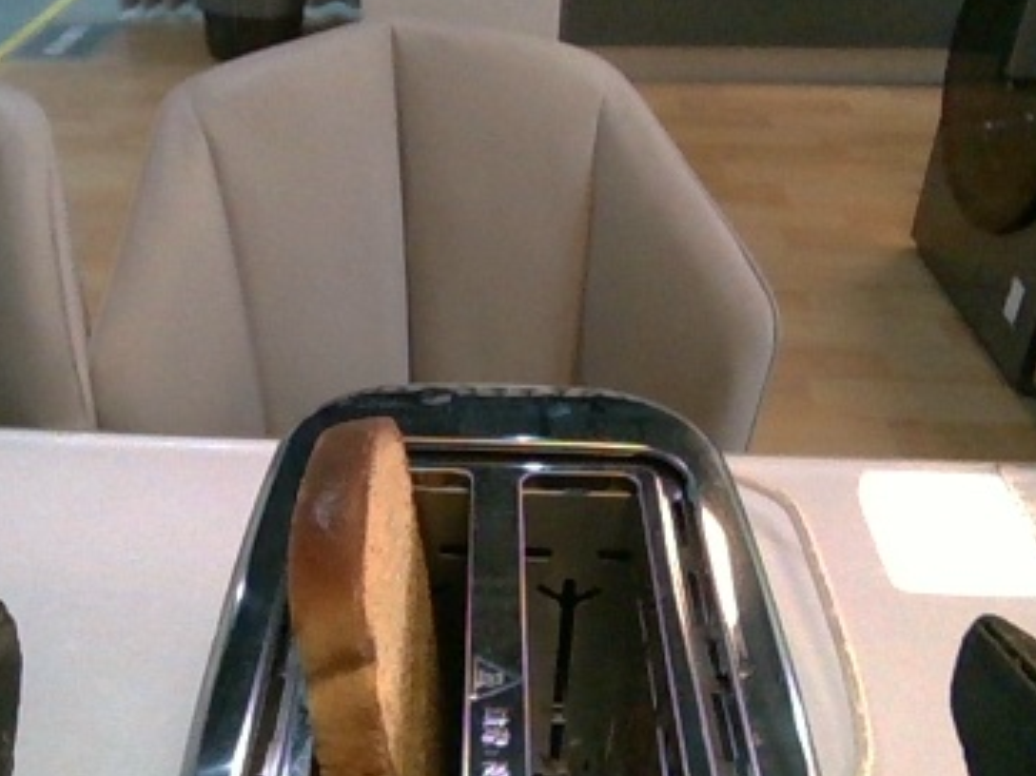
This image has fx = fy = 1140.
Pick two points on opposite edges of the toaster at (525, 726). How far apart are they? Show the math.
Real size ≈ 15.5 cm
Edges: (192, 726), (806, 726)
Size in the image = 806 − 192 = 614 px
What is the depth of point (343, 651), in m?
0.27
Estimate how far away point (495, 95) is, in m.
0.88
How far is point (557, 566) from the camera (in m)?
0.39
